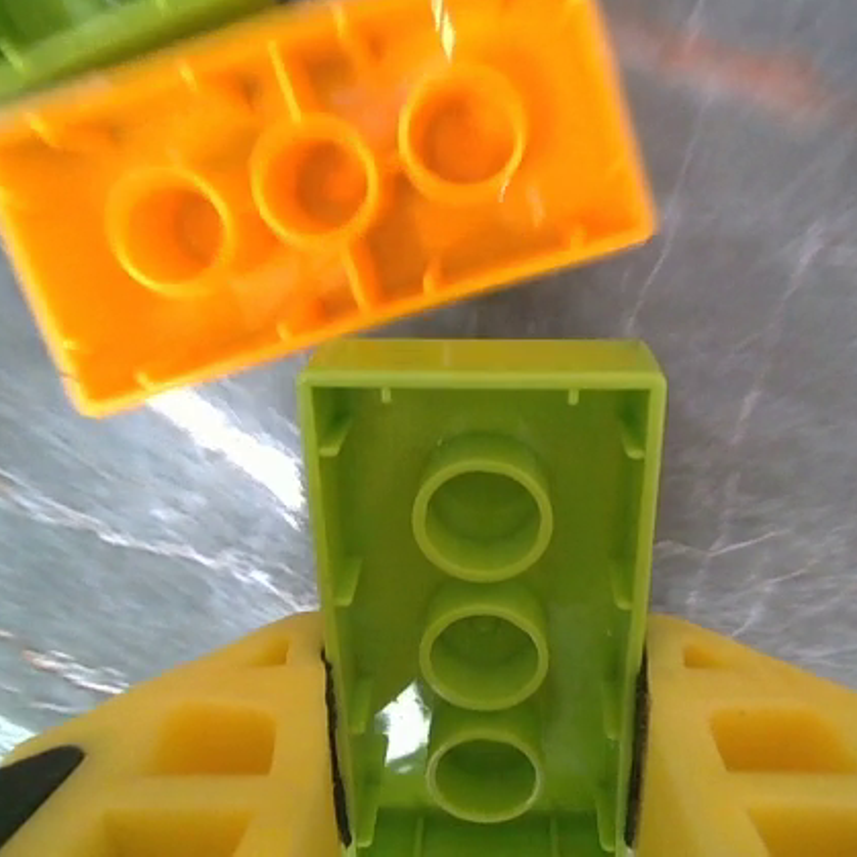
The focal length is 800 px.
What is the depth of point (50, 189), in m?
0.083
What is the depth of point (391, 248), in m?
0.088
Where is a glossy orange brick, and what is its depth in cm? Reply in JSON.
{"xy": [377, 152], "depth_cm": 8.4}
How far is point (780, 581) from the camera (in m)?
0.115
